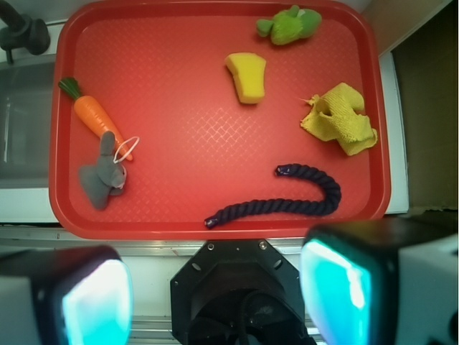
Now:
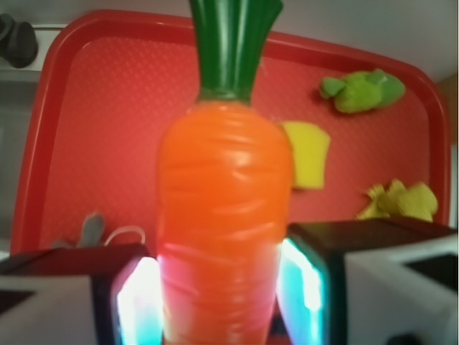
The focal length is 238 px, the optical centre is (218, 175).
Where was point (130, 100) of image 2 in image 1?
[122, 61]
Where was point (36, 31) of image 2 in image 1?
[48, 27]
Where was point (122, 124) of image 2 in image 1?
[118, 79]
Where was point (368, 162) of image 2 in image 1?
[306, 80]
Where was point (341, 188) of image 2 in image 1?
[285, 101]
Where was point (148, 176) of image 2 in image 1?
[141, 112]
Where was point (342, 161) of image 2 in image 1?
[284, 81]
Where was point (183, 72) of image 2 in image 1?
[157, 36]
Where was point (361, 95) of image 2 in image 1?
[285, 27]
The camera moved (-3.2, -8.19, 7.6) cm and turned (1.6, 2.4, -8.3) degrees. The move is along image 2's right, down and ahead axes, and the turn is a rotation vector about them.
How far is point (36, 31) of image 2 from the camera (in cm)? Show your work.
Same point in image 1: (48, 27)
Lens distortion: too large to triangulate
Depth ≈ 21.3 cm
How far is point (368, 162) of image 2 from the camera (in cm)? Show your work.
Same point in image 1: (306, 80)
Lens distortion: too large to triangulate
Depth ≈ 22.1 cm
